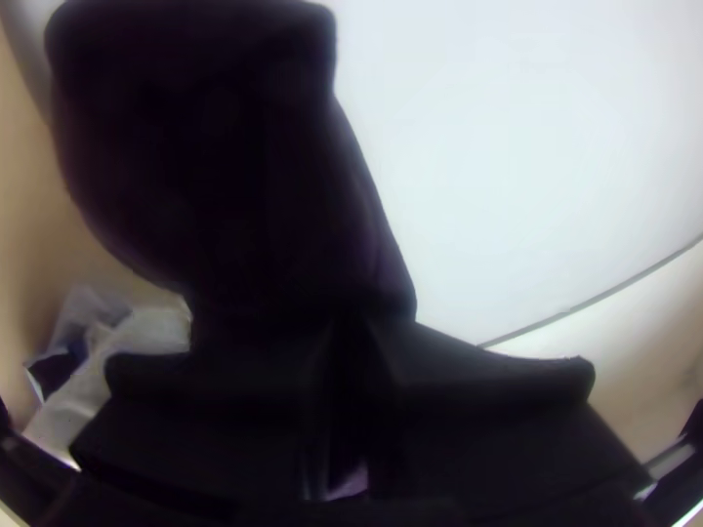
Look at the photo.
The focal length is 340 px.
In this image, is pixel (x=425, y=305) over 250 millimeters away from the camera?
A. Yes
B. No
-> A. Yes
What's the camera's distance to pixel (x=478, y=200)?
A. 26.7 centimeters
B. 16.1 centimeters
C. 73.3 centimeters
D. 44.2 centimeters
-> D. 44.2 centimeters
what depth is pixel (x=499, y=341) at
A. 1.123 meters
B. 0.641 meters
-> B. 0.641 meters
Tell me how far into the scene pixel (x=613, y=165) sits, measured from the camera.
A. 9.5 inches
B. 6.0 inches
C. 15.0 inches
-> C. 15.0 inches
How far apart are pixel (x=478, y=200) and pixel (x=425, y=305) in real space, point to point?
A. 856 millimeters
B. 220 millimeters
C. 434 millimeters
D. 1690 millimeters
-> B. 220 millimeters
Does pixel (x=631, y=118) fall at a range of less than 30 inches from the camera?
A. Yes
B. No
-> A. Yes
